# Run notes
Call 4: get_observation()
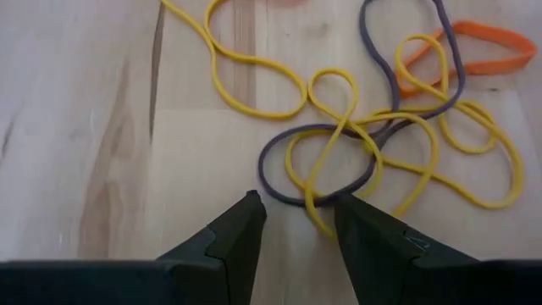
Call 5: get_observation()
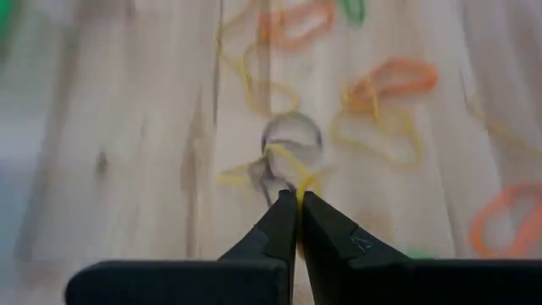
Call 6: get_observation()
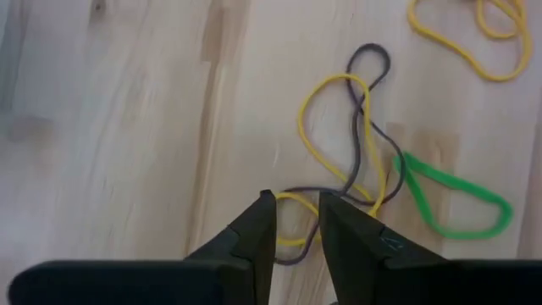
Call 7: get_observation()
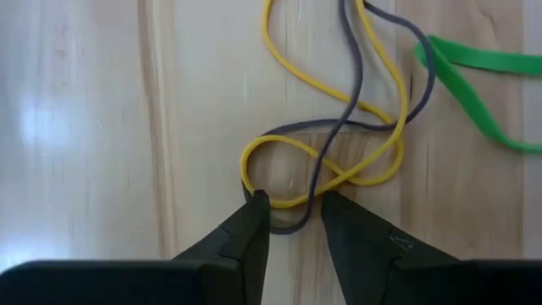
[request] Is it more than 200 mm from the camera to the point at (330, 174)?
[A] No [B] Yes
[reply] [A]
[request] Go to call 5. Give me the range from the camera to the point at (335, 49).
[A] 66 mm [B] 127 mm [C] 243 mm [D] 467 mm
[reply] [C]
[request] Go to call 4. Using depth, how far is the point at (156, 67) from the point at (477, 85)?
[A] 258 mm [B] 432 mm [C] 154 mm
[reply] [C]
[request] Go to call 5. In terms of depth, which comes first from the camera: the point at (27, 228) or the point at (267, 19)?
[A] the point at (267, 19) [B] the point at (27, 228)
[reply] [B]
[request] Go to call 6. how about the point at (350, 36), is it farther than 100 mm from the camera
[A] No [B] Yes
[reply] [B]
